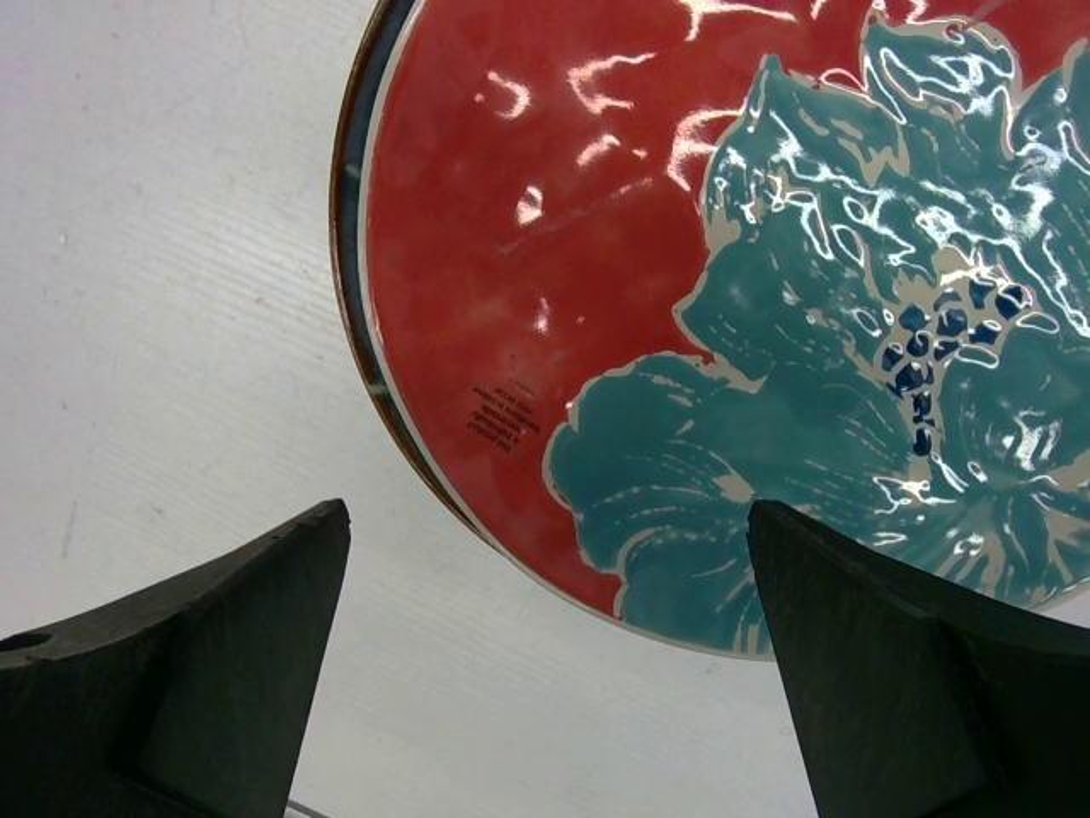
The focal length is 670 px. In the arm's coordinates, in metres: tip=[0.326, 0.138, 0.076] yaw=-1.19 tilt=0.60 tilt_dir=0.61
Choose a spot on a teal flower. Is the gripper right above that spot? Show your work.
Teal flower: pixel (682, 307)
Spot straight below the gripper: (568, 459)
Gap right in the image: about 0.030 m
Gap up in the image: about 0.042 m
Image right, in the arm's axes = (cos(yaw), sin(yaw)) = (cos(-1.19), sin(-1.19)) = (0.372, -0.928)
Image up, in the arm's axes = (-sin(yaw), cos(yaw)) = (0.928, 0.372)
Move = gap right * image right + gap up * image up = 0.030 * (0.372, -0.928) + 0.042 * (0.928, 0.372) = (0.050, -0.012) m
New position = tip + move = (0.326, 0.138) + (0.050, -0.012) = (0.376, 0.126) m
Distance to move = sqrt(0.050^2 + (-0.012)^2) = 0.051 m
Lined up (within 0.02 m)? 0.051 >= 0.02, so no
